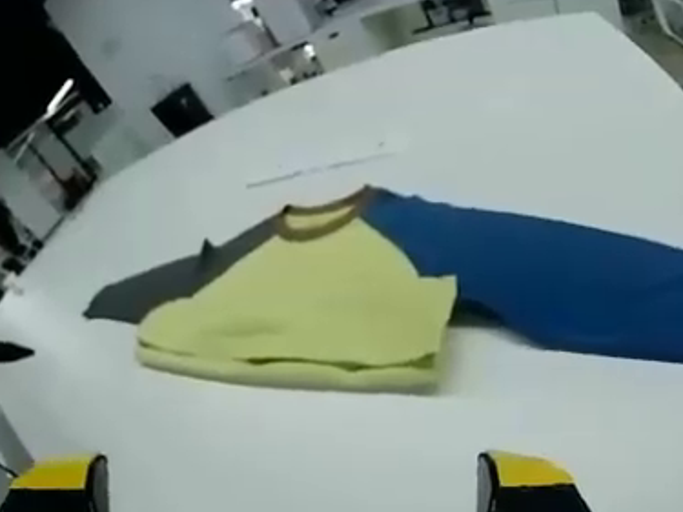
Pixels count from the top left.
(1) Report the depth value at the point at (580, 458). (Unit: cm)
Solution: 17.0
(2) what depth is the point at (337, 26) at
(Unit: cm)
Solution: 212.2
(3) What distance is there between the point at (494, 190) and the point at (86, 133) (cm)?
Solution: 465.0
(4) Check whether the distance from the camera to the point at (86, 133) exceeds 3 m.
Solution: Yes.
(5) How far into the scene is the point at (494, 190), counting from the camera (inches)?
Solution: 14.7
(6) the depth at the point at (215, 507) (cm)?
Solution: 23.9
